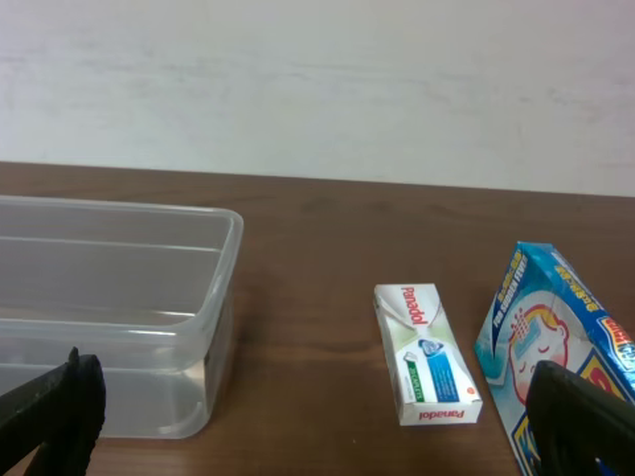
Find the distance between point (x=81, y=81) and the camera. I need it in inches. Digits only.
Answer: 21.6
distance camera point (x=118, y=288)
I need it in inches. Digits only.
Answer: 13.5
What is the distance between the camera and point (x=154, y=139) in inches? Digits only.
Answer: 23.2
What's nearer the camera in this picture, point (x=126, y=372) or point (x=554, y=440)?
Answer: point (x=554, y=440)
